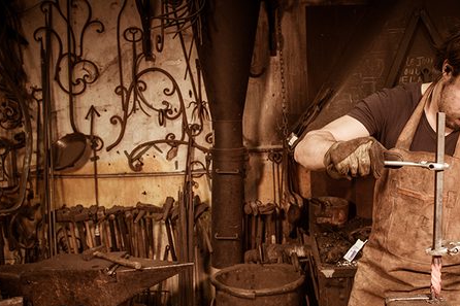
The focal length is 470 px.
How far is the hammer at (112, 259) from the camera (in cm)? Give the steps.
Edge pixels: (82, 254), (141, 265)
Actual size across the line of sight ≈ 36.8 cm
Apparent size = √((141 - 82)² + (265 - 254)²) = 60 px
Distance = focal length × actual size / apparent size = 470 × 36.8 / 60 = 288.3 cm
